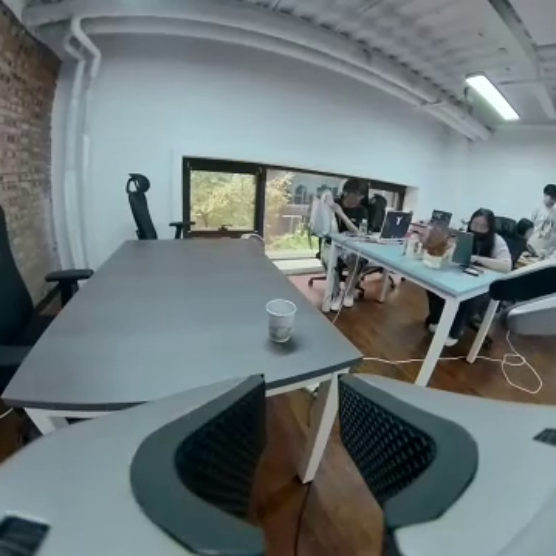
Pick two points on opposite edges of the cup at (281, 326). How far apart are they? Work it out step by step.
True span ≈ 10.2 cm
Endpoints: (281, 299), (281, 341)
Span in pixels = 341 - 299 = 42 px
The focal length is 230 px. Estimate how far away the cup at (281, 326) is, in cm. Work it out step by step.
Depth = focal length · true span / span in pixels = 230 · 10.2 / 42 = 55.9 cm
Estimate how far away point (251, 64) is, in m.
1.919
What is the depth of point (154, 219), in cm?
202.2
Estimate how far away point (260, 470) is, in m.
0.772
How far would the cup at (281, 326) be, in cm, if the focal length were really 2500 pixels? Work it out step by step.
Depth = focal length · true span / span in pixels = 2500 · 10.2 / 42 = 607.1 cm
